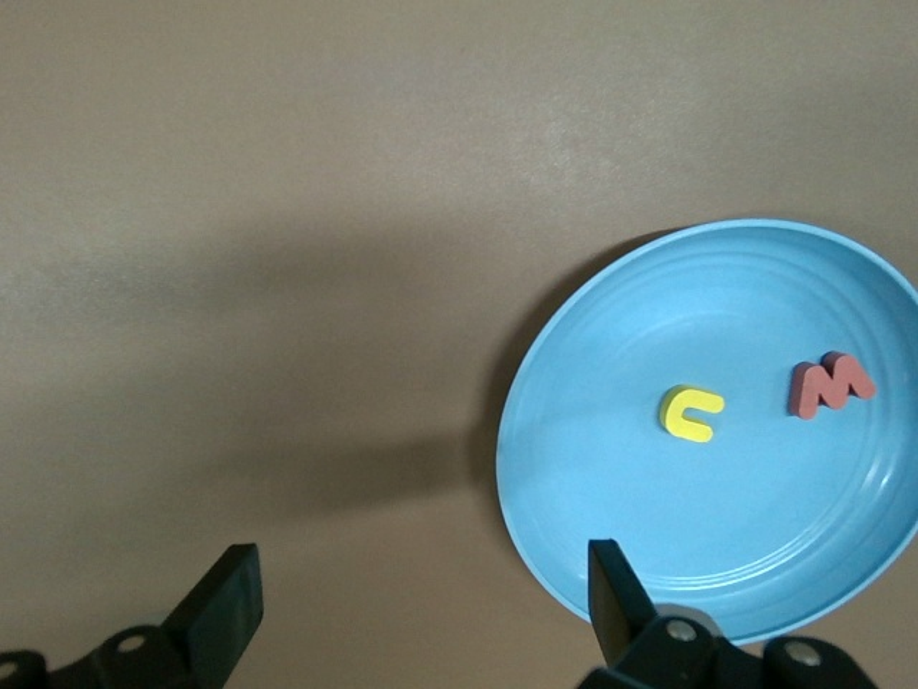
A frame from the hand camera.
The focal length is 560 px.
[request] Roughly how long would you say the red letter at column 832, row 386 is (centimetres)?
[reply] 3.3cm
